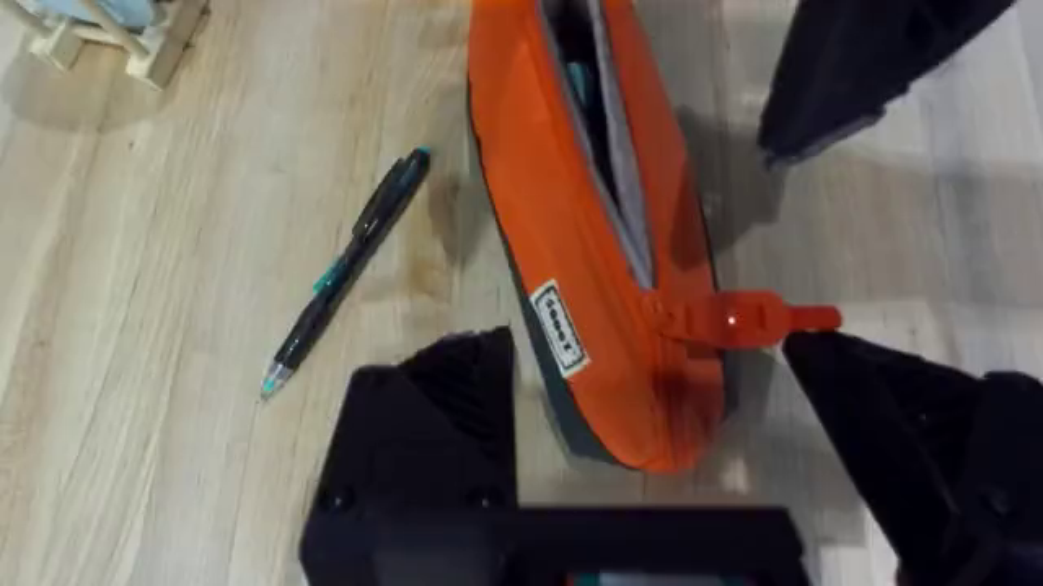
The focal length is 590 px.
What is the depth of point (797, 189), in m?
0.29
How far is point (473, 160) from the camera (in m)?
0.31
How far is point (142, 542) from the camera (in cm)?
27.3
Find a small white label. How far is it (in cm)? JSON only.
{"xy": [571, 355], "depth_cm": 22.2}
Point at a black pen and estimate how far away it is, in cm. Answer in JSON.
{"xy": [408, 173], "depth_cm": 30.5}
